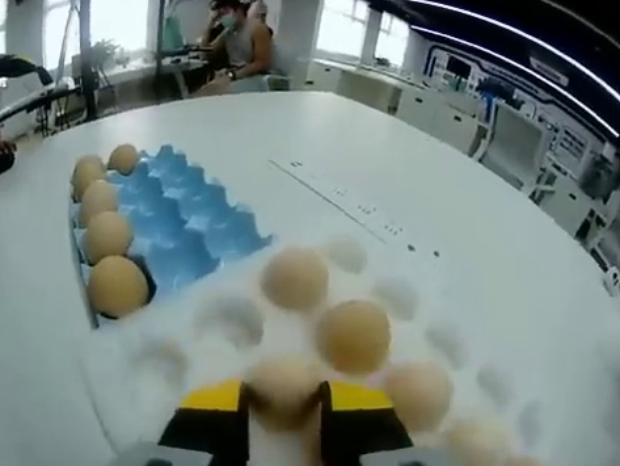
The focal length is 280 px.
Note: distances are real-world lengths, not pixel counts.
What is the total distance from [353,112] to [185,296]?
0.775 meters

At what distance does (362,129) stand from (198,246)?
0.549 meters

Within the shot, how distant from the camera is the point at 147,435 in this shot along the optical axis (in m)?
0.090

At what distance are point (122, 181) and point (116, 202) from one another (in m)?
0.080

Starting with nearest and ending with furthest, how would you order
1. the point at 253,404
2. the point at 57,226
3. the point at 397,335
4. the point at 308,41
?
1. the point at 253,404
2. the point at 397,335
3. the point at 57,226
4. the point at 308,41

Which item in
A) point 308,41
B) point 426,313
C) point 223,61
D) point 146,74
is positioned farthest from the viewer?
point 308,41

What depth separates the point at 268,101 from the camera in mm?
708

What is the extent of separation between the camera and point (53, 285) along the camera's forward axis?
0.519 ft

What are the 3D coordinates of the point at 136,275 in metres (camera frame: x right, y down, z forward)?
(-0.107, 0.025, 0.145)

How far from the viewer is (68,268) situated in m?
0.177

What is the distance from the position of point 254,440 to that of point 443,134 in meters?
2.576

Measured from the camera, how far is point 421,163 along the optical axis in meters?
0.526

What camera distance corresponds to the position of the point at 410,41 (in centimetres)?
572.5

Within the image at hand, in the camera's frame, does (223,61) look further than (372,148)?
Yes

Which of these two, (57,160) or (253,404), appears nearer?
(253,404)

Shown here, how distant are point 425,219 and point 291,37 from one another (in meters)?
4.448

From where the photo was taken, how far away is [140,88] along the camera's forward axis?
1676 millimetres

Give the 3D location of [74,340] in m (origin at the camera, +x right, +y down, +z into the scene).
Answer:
(-0.169, 0.075, 0.133)

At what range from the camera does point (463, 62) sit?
4.085 meters

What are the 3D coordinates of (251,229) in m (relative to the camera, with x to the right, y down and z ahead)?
(-0.049, -0.004, 0.227)

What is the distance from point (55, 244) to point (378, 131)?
0.676 metres

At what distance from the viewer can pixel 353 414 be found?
0.250ft

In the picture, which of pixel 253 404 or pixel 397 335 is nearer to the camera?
pixel 253 404
